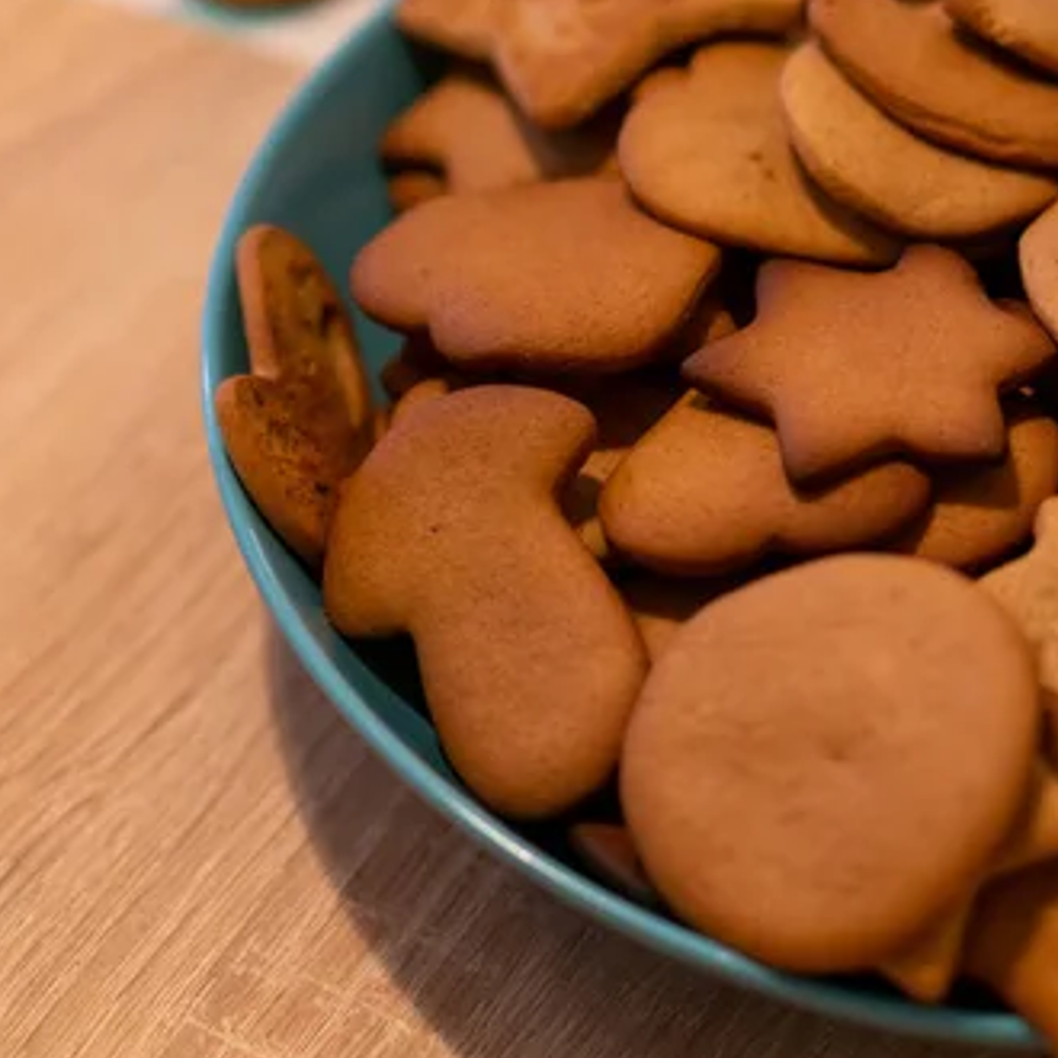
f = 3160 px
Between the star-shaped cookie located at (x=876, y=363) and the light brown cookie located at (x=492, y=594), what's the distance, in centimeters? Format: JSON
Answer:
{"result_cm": 6.4}
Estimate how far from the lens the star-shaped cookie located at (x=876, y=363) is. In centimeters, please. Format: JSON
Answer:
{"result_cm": 44.9}
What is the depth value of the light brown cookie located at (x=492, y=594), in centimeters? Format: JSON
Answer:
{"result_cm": 43.8}
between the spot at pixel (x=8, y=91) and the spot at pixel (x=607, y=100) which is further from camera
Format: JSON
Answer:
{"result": "spot at pixel (x=8, y=91)"}
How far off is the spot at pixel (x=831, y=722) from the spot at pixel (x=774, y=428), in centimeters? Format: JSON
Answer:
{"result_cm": 5.2}
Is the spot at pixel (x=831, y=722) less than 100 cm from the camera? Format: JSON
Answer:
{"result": true}
